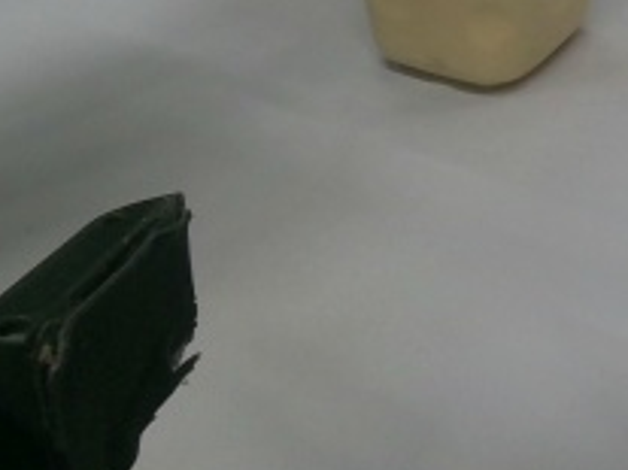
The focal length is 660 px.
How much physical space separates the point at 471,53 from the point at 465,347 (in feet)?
0.431

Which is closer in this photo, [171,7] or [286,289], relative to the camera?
[286,289]

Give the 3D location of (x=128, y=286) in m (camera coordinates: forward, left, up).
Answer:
(0.078, 0.020, -0.006)

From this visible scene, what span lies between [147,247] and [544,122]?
209mm

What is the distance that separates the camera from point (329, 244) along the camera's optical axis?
0.231 meters

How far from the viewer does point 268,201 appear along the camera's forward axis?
255mm

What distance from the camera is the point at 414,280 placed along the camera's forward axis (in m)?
0.209

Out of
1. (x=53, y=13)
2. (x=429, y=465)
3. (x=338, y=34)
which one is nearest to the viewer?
(x=429, y=465)

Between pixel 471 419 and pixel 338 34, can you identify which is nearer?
pixel 471 419

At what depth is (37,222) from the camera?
0.918 feet

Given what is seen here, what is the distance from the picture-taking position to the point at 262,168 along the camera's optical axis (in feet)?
0.895

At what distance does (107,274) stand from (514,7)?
0.216m

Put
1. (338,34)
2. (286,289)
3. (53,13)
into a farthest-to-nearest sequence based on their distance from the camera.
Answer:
(53,13), (338,34), (286,289)

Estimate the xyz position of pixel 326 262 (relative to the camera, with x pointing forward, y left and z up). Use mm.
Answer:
(224, -5, -9)

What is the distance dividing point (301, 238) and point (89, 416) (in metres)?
0.167

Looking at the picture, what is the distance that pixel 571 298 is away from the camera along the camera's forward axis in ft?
0.618

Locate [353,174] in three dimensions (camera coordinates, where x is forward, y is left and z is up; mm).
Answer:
(256, -16, 24)

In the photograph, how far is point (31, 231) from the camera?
0.906 feet

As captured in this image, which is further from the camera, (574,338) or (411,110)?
(411,110)

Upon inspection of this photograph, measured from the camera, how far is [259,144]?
0.286 meters

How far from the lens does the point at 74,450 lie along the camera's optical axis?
2.72 inches

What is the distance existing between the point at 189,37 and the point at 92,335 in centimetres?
33.8
